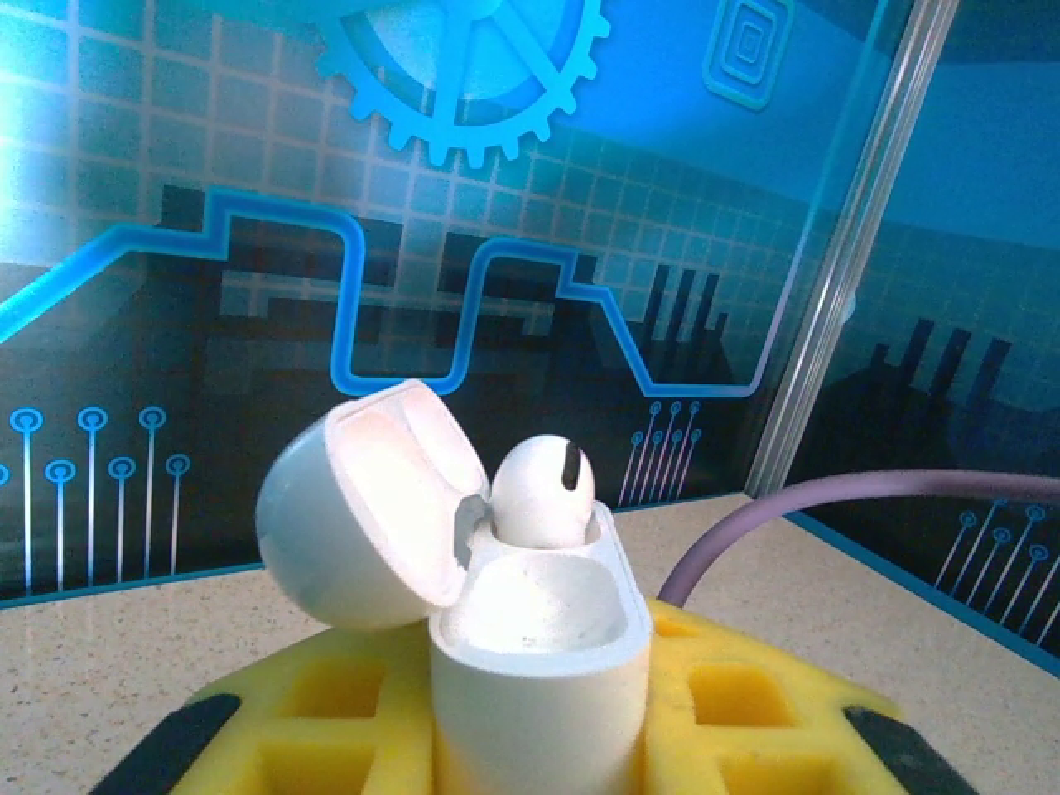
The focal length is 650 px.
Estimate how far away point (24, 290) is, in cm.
40.2
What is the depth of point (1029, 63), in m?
0.708
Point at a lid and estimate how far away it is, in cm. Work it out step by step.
Position in the image: (373, 497)
Edge pixels: (325, 418), (424, 617)
Size in the image = √((424 - 325)² + (617 - 418)²) = 222 px
True size ≈ 2.1 cm
Depth = focal length × true size / size in the image = 650 × 2.1 / 222 = 6.1 cm
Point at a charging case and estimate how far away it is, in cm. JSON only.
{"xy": [376, 539], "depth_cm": 5.4}
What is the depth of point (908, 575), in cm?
80.7
